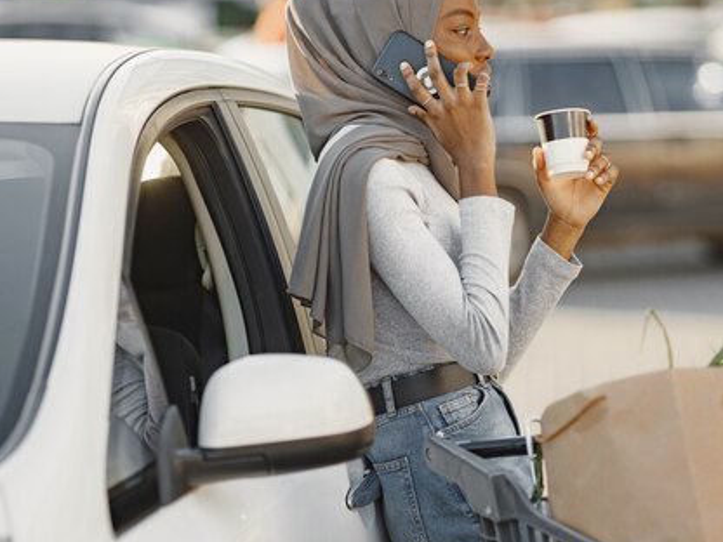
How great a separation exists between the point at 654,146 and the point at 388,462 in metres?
19.0

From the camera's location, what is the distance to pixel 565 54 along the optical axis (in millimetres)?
24108

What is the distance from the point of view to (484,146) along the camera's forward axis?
17.7 ft

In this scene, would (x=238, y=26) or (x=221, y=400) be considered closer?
(x=221, y=400)

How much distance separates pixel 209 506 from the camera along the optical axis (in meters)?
4.54

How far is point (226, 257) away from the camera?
19.7 feet

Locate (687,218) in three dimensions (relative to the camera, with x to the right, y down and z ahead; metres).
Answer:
(2.37, -0.39, 24.50)

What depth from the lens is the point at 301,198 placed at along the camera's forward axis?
22.8ft

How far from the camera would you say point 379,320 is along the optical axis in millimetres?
5436

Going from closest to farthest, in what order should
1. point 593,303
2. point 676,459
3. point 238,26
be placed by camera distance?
point 676,459 → point 593,303 → point 238,26

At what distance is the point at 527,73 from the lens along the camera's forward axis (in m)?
23.8

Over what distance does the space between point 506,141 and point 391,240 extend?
721 inches

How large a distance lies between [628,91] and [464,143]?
1894 centimetres

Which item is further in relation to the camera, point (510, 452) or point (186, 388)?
point (186, 388)

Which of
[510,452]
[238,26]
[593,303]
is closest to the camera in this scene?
[510,452]

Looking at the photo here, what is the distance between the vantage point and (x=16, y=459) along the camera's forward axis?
12.9 ft

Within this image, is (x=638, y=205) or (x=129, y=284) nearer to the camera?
(x=129, y=284)

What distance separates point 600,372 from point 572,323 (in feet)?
11.4

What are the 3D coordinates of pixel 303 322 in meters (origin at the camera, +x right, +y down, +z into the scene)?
(-0.10, 0.09, 6.00)

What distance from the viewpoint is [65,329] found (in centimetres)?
428

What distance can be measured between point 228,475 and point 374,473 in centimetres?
116

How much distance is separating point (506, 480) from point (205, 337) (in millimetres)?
2023

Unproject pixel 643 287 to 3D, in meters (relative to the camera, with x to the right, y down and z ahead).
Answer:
(2.01, 0.12, 24.02)
